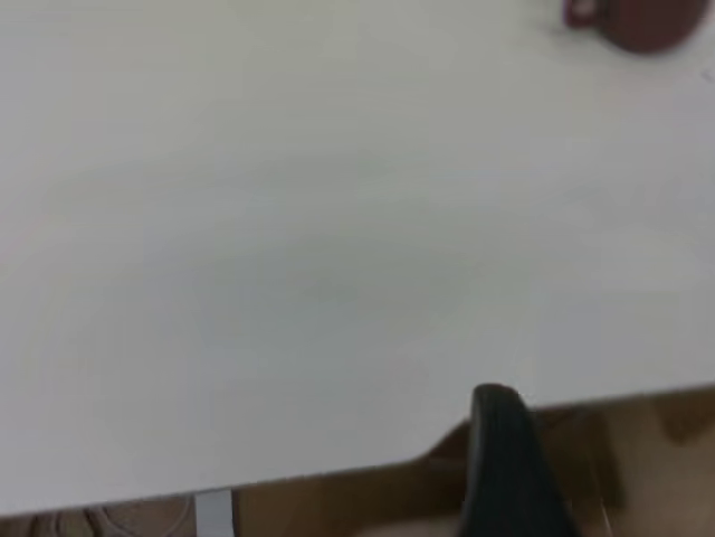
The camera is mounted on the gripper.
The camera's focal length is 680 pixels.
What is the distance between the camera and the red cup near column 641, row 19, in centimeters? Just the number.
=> 55.5
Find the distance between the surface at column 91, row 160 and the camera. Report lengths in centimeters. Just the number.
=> 54.3
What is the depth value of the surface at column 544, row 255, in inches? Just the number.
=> 20.3
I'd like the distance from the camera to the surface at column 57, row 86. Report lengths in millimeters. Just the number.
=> 569
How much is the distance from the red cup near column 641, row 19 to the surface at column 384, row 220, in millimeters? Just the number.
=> 266
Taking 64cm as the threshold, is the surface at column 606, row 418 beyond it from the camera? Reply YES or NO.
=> YES
